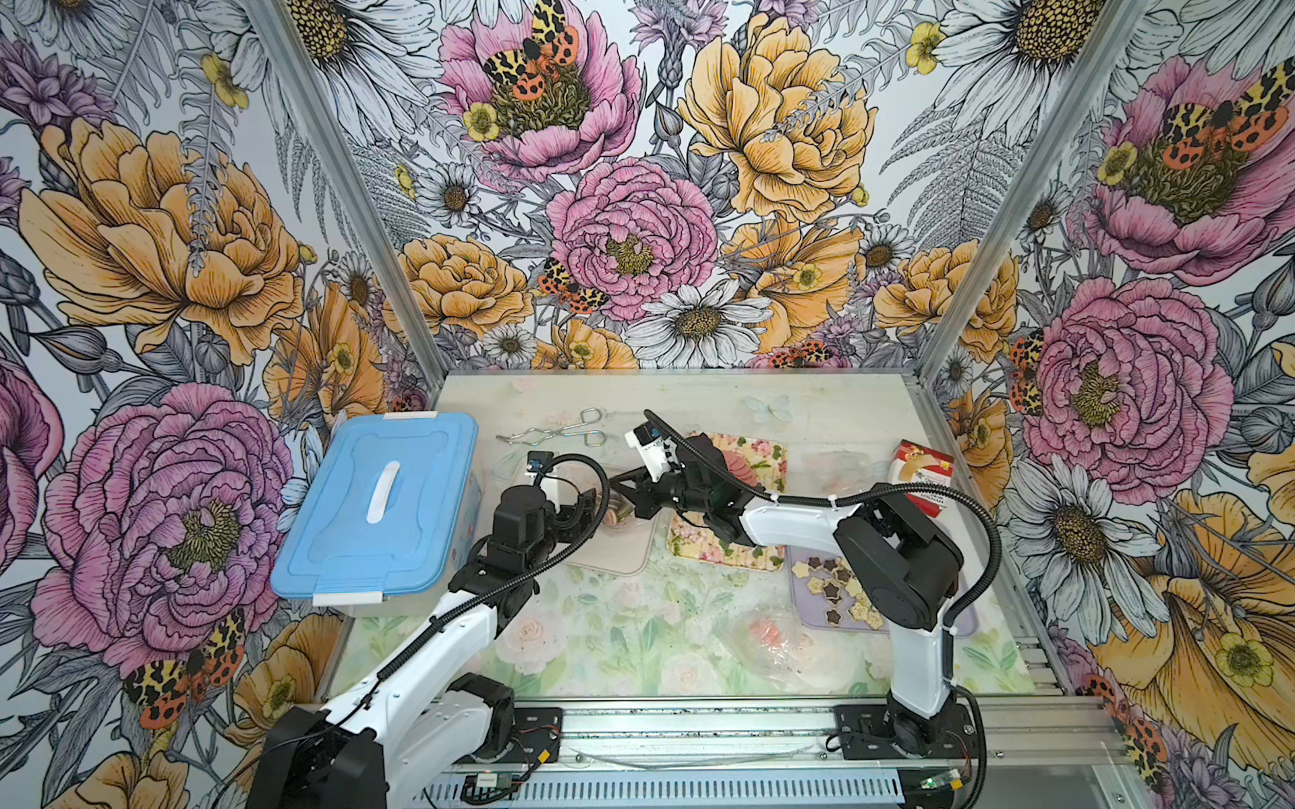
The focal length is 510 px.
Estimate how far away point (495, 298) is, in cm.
112.3
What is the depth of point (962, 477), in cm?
109.7
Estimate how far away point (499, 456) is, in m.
1.09
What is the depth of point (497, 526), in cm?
62.9
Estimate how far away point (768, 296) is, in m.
1.12
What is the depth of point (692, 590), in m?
0.90
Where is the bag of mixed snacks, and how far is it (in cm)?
(773, 641), 80.4 cm
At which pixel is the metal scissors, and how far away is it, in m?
(593, 438), 1.122 m
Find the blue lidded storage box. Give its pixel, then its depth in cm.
(387, 522), 78.4 cm
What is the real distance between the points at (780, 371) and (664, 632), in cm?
70.9
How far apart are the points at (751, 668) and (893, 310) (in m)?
0.82
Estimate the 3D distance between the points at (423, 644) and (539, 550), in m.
0.20
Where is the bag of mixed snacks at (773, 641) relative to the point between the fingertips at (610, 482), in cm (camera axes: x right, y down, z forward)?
26.5, 24.0, -7.8
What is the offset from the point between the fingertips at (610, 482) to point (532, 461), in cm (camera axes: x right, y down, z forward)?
-9.3, -4.9, -15.9
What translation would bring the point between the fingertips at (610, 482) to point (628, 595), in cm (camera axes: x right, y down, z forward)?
3.2, 19.9, 1.2
